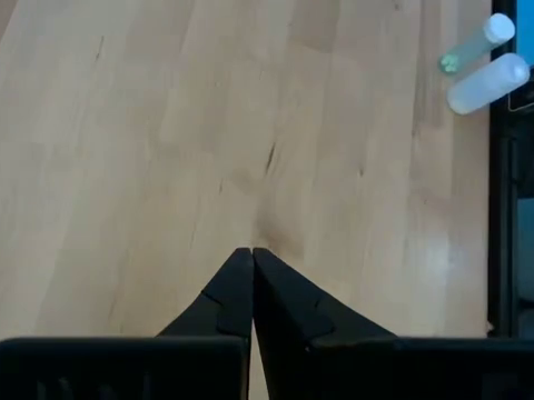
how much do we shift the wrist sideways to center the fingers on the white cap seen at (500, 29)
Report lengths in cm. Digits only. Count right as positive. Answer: 24.5
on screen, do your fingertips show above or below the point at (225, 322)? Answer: above
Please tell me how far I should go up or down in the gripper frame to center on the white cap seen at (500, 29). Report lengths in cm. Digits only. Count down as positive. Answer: -9.4
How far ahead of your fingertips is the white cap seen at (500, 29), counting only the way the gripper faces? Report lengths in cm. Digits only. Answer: 26.2
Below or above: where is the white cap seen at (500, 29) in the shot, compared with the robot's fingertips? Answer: above
